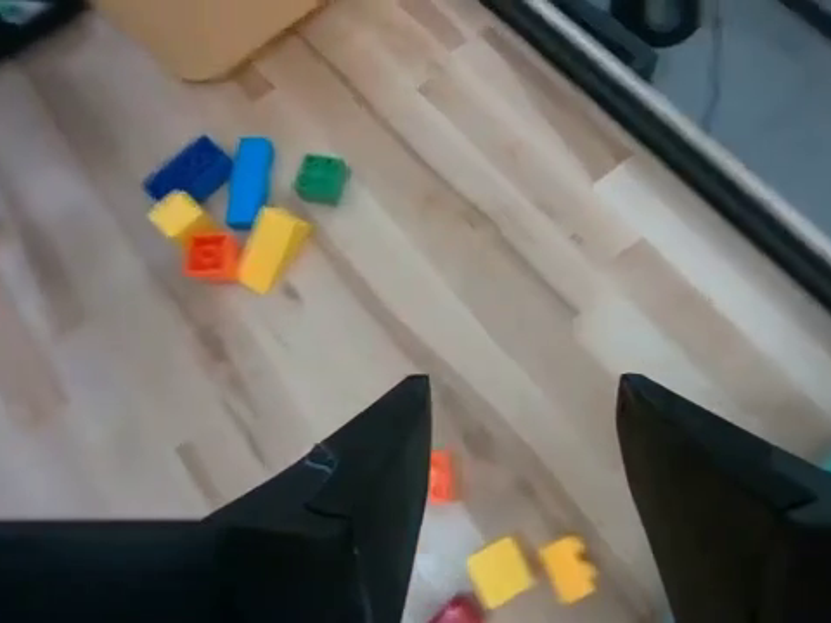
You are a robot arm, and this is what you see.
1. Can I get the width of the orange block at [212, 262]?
38 mm
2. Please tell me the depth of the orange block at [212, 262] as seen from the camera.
407 mm
